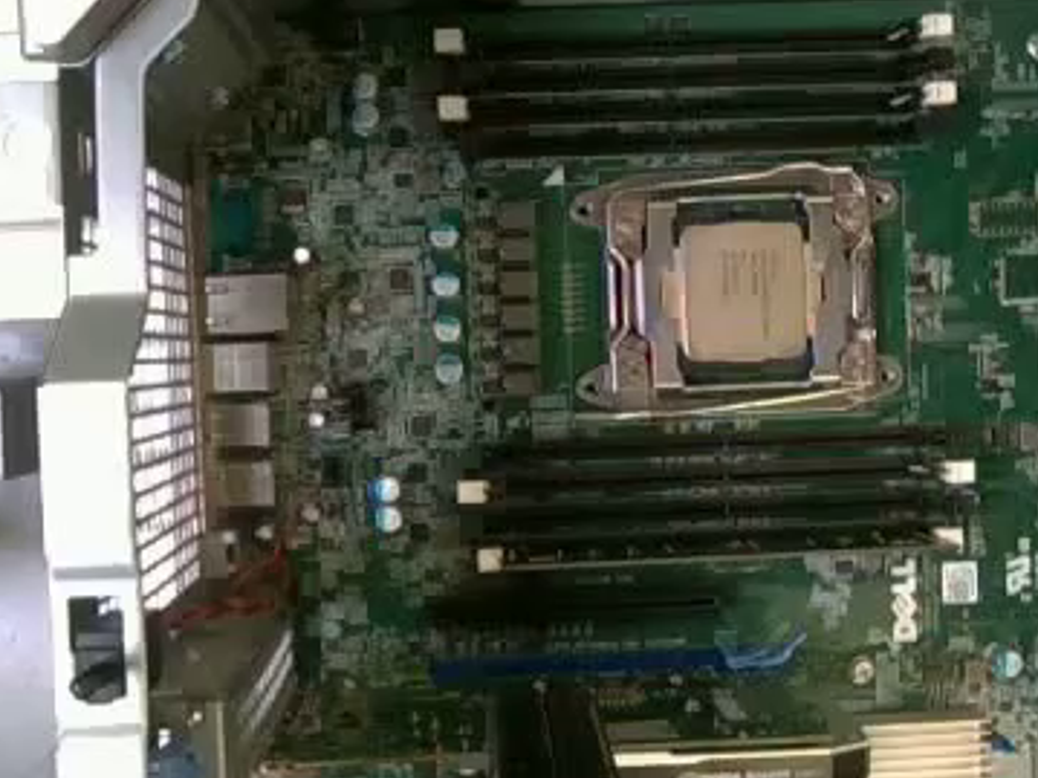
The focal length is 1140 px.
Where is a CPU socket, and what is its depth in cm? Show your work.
Location: (738, 270)
Edge pixels: (608, 292), (871, 284)
Size in pixels = √((871 − 608)² + (292 − 284)²) = 263 px
Actual size ≈ 8.2 cm
Depth = focal length × actual size / size in pixels = 1140 × 8.2 / 263 = 35.5 cm
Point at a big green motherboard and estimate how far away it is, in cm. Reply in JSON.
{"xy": [732, 351], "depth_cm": 35.0}
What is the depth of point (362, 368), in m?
0.357
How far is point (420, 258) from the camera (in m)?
0.356
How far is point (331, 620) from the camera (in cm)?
36.0
